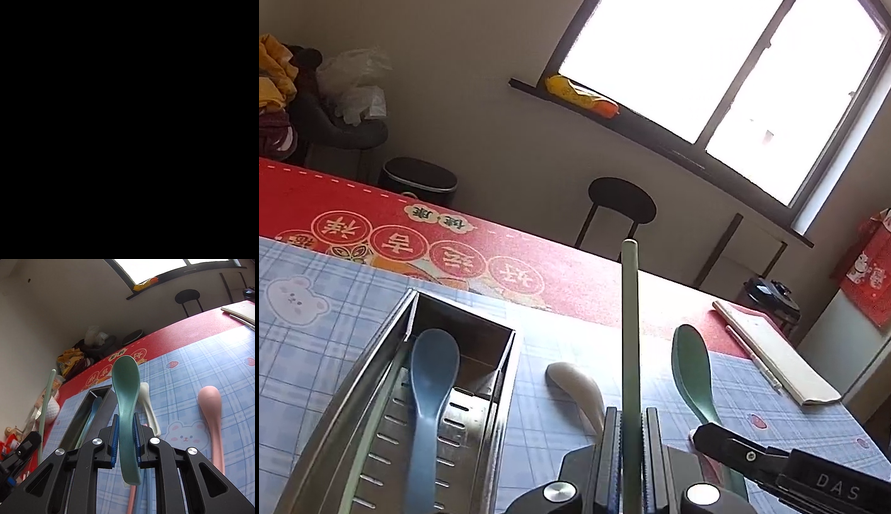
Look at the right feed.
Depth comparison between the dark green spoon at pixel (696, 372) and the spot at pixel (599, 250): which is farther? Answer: The spot at pixel (599, 250), I'd say.
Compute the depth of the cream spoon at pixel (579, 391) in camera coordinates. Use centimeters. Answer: Depth: 29.7 cm.
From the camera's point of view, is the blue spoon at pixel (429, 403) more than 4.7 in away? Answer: Yes.
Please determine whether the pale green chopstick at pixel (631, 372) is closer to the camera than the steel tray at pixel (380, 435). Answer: Yes.
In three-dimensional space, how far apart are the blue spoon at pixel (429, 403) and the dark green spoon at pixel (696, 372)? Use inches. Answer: Looks like 6.8 in.
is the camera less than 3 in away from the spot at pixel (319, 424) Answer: No.
